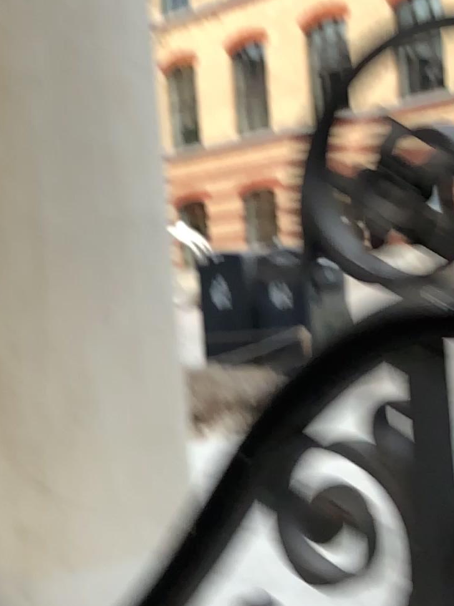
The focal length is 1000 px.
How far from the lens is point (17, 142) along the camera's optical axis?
4.10 ft

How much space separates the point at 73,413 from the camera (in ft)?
4.17

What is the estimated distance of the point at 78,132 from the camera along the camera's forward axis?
49.9 inches

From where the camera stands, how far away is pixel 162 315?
1322 millimetres

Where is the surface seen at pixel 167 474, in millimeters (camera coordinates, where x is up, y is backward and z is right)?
(-229, -1334, -80)

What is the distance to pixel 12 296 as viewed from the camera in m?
1.26

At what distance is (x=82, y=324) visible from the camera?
50.0 inches

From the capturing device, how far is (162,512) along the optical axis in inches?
52.7

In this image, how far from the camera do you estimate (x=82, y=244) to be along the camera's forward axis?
1268 millimetres

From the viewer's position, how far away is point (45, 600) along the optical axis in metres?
1.28
